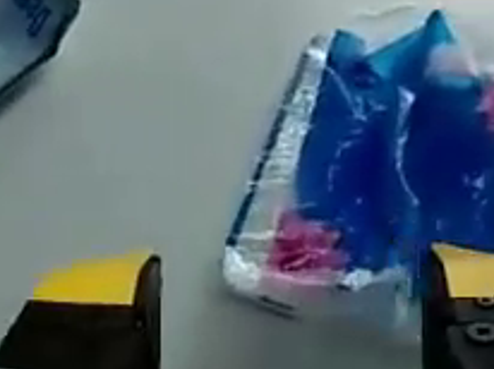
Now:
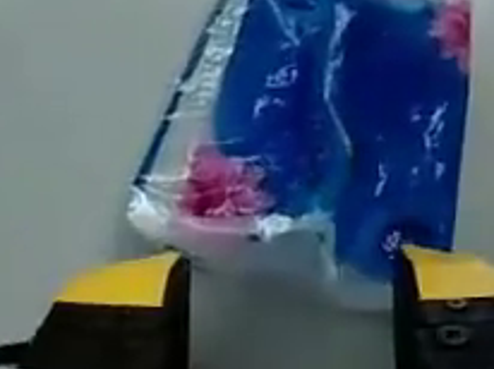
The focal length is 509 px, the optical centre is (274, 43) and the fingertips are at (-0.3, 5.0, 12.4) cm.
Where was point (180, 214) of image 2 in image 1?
[269, 269]
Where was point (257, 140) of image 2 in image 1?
[332, 204]
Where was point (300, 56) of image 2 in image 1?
[368, 131]
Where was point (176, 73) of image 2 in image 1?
[257, 145]
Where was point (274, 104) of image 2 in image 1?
[346, 171]
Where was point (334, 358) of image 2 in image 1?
out of view
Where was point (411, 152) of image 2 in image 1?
[464, 209]
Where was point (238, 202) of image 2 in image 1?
[320, 258]
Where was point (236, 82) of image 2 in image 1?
[311, 153]
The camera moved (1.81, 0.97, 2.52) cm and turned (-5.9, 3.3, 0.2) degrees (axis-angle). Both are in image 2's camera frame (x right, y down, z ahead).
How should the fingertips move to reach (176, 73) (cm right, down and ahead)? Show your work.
Match in image 1: (257, 145)
Lens distortion: small
Corrected for the turn = (257, 145) rotated by (5.9, -3.3, -0.2) degrees = (228, 92)
Disparity in x = 228 - 176 = 52 px
Pixels from centre = 228 - 274 = -46 px
Depth = (focal length * move right - pixels from centre * move ahead) / disparity = (509 * 1.81 - (-46) * 2.52) / 52 = (921.29 - (-115.92)) / 52 = 1037.21 / 52 = 19.9 cm
Right of the camera = (x - centre x) * depth / focal length = (176 - 274) * 19.9 / 509 = -3.8 cm
Down from the camera = (y - centre y) * depth / focal length = (73 - 43) * 19.9 / 509 = 1.2 cm
From the fingertips = (right, down, depth) - fingertips = (-3.8, 1.2, 19.9) - (-0.3, 5.0, 12.4) = (-3.5, -3.8, 7.5) cm
Would the fingertips close on that exact spot? no
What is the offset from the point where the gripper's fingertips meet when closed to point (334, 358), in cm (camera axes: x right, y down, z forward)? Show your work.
Match in image 1: out of view, so can't triangulate
Estimated depth ≈ 13.4 cm
Right of the camera ≈ 1.8 cm
Down from the camera ≈ 9.7 cm
From the fingertips = (right, down, depth) - fingertips = (1.8, 9.7, 13.4) - (-0.3, 5.0, 12.4) = (2.1, 4.7, 1.0) cm
Would the fingertips close on that exact spot? no
